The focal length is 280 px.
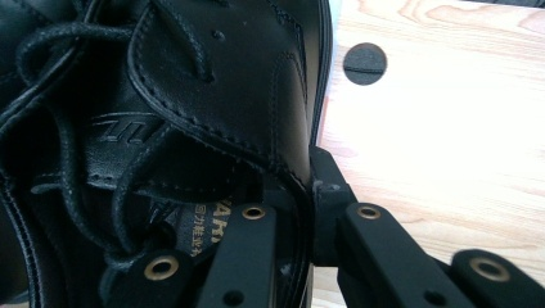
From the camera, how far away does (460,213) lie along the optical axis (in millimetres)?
307

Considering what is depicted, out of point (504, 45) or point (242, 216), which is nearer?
point (242, 216)

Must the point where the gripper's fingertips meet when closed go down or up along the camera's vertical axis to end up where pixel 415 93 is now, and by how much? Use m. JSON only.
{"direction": "up", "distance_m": 0.075}

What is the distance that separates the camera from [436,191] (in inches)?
12.27

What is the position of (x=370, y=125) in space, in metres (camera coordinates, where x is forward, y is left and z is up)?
(0.325, -0.115, 0.033)

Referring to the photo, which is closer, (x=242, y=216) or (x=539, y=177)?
(x=242, y=216)

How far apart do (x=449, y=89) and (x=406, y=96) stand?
1.76 inches

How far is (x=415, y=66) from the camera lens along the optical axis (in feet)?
1.034

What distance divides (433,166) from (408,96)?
8.3 centimetres

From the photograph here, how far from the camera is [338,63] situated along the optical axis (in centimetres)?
33.3

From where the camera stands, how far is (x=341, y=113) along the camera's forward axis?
332mm

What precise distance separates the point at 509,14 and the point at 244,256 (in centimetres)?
38.8

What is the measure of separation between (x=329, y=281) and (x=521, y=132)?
267mm

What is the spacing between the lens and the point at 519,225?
0.296m

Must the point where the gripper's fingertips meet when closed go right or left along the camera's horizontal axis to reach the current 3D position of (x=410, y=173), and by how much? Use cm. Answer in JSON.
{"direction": "right", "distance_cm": 14.9}

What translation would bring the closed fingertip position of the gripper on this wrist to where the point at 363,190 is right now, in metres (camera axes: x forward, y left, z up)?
(0.215, -0.098, -0.037)

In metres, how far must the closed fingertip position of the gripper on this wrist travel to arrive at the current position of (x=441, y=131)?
0.270

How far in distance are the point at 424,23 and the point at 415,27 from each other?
1.0cm

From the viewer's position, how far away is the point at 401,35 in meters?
0.318

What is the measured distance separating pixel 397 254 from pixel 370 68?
305mm

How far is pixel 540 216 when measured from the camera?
0.292m

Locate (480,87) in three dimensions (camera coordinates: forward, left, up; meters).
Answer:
(0.302, -0.227, 0.072)

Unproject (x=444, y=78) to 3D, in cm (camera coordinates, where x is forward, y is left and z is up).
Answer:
(30.9, -19.2, 8.3)

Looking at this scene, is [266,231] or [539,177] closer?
[266,231]

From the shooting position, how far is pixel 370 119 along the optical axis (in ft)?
1.067
